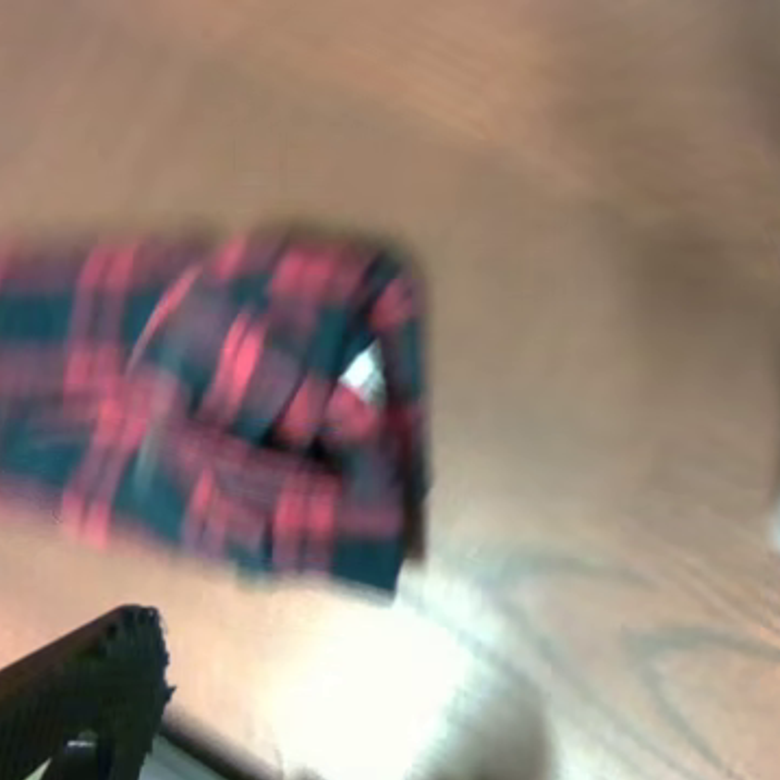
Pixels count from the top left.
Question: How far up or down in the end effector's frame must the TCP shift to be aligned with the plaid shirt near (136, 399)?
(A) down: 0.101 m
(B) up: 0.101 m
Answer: (A) down: 0.101 m

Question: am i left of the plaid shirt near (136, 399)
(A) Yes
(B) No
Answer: (B) No

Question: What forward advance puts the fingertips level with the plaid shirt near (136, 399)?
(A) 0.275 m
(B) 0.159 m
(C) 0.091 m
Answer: (A) 0.275 m

